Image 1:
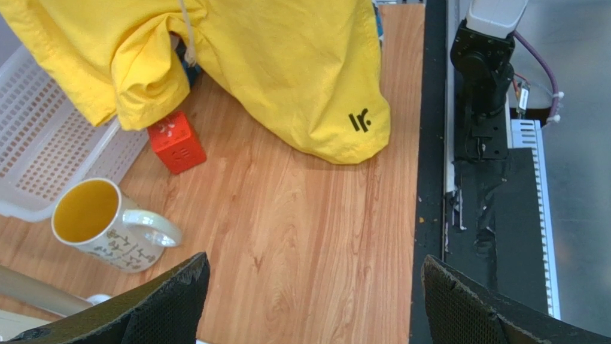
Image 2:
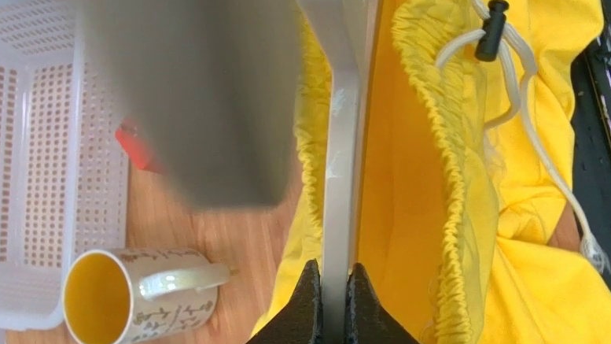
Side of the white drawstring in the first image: left.
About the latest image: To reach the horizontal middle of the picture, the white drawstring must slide left.
